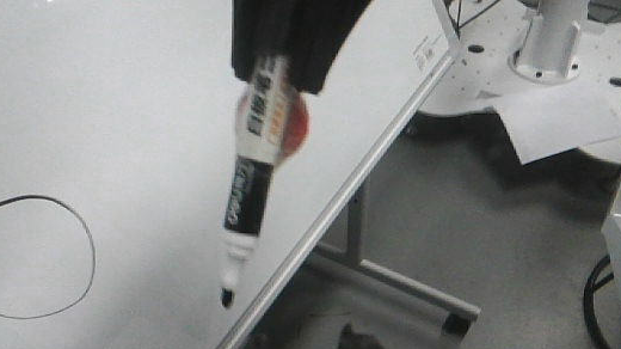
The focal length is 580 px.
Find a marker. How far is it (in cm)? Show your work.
Pixel: (263, 115)
Edge pixels: (226, 307), (274, 57)
Apparent size = sqrt((274 - 226)^2 + (307 - 57)^2) = 255 px
Real size ≈ 9.9 cm
Depth = focal length * real size / apparent size = 580 * 9.9 / 255 = 22.5 cm
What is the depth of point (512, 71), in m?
1.831
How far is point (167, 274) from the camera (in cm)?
45.9
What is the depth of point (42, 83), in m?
0.389
